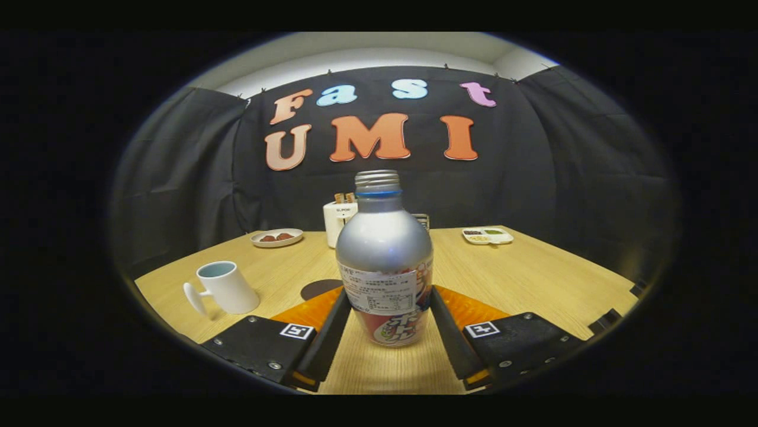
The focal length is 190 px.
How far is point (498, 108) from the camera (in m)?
0.752
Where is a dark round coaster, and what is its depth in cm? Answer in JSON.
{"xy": [320, 286], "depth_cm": 31.5}
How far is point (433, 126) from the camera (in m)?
0.813
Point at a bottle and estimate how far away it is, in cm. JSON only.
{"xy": [385, 254], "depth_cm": 10.3}
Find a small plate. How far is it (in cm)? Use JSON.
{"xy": [277, 244], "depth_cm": 55.7}
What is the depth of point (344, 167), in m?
0.892
